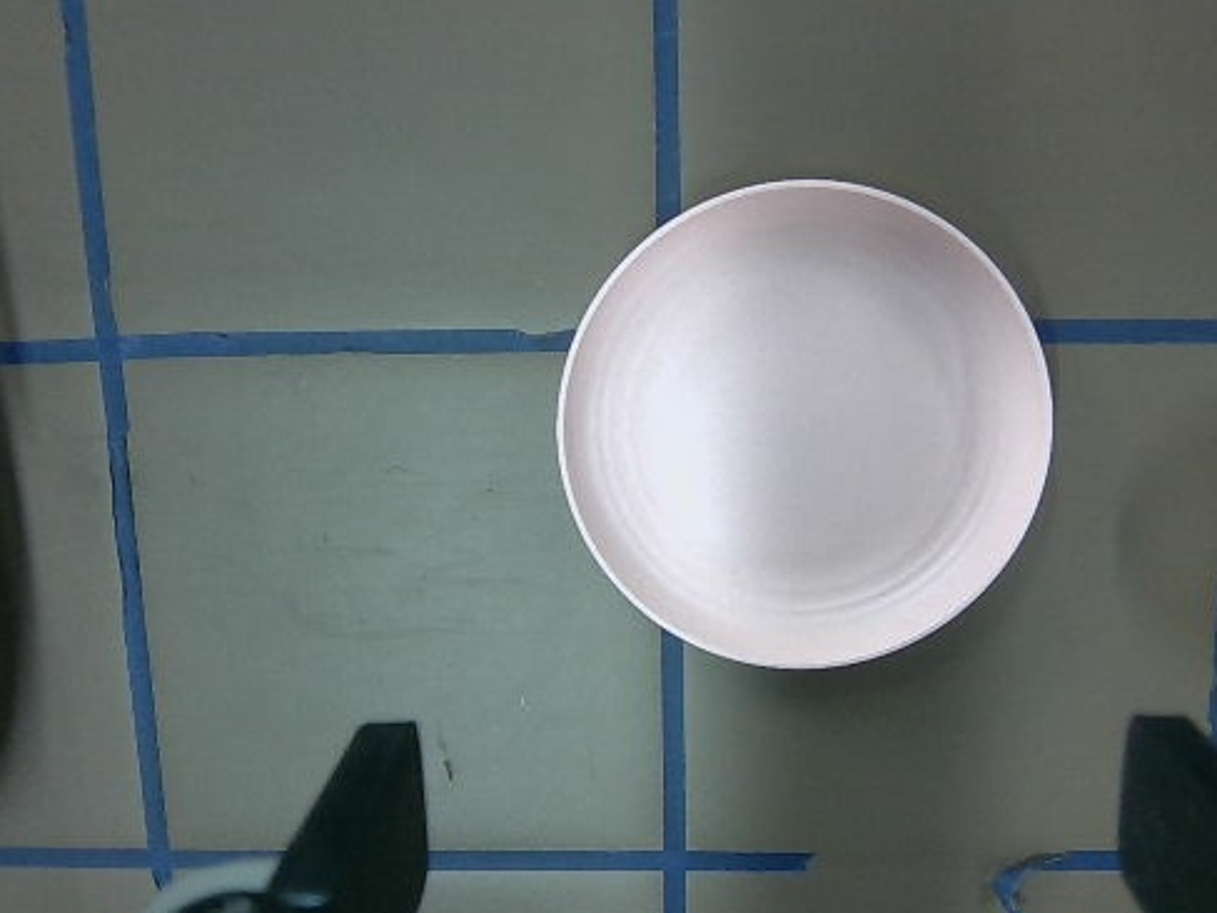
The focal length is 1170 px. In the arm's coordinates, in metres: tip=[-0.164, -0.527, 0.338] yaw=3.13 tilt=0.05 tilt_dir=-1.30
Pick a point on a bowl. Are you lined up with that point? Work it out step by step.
Bowl: pixel (806, 420)
Going straight down, the gripper lands at: (743, 433)
Gap right in the image: about 0.027 m
Gap up in the image: about 0.005 m
Image right, in the arm's axes = (cos(yaw), sin(yaw)) = (cos(3.13), sin(3.13)) = (-1.000, 0.012)
Image up, in the arm's axes = (-sin(yaw), cos(yaw)) = (-0.012, -1.000)
Move = gap right * image right + gap up * image up = 0.027 * (-1.000, 0.012) + 0.005 * (-0.012, -1.000) = (-0.027, -0.005) m
New position = tip + move = (-0.164, -0.527) + (-0.027, -0.005) = (-0.191, -0.532) m
Distance to move = sqrt((-0.027)^2 + (-0.005)^2) = 0.027 m
Lined up (within 0.02 m)? 0.027 >= 0.02, so no
